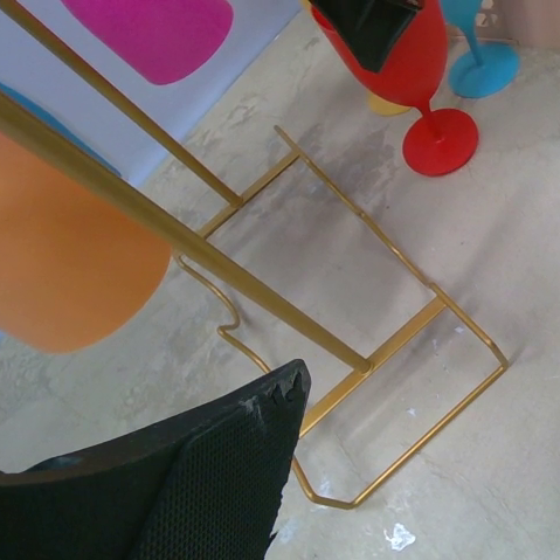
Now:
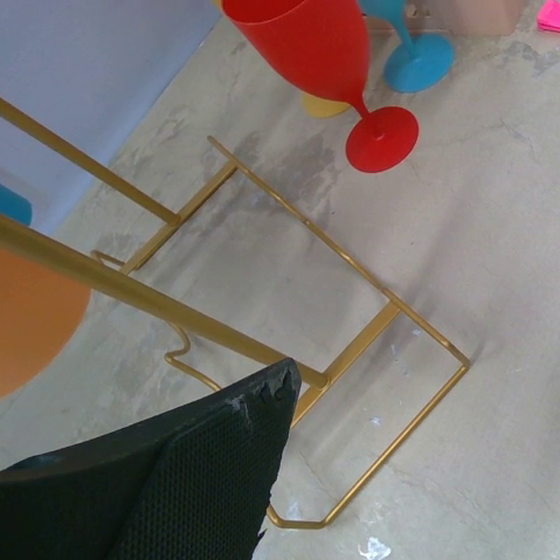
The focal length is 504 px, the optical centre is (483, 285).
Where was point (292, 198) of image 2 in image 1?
[349, 190]
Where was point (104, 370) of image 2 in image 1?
[158, 335]
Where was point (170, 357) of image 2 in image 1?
[221, 330]
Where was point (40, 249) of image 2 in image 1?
[145, 211]
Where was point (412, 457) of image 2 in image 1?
[444, 450]
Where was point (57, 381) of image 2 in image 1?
[115, 341]
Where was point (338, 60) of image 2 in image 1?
[412, 61]
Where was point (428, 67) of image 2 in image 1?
[492, 75]
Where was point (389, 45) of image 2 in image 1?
[457, 50]
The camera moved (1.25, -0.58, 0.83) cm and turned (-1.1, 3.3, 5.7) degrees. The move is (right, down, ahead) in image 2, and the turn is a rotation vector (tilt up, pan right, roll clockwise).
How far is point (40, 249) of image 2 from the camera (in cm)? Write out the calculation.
Same point in image 1: (145, 211)
Lens distortion: too large to triangulate
Depth ≈ 17.2 cm
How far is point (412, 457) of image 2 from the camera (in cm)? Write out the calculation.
Same point in image 1: (444, 450)
Lens distortion: small
Without the rotation = (444, 450) rotated by (1.1, -3.3, -5.7) degrees = (431, 445)
Parallax in x = 431 - 412 = 19 px
Pixels from centre = 431 - 483 = -52 px
Depth = (focal length · move right - pixels from centre · move ahead) / parallax = (504 · 1.25 - (-52) · 0.83) / 19 = (630 - (-43.16)) / 19 = 673.16 / 19 = 35.4 cm
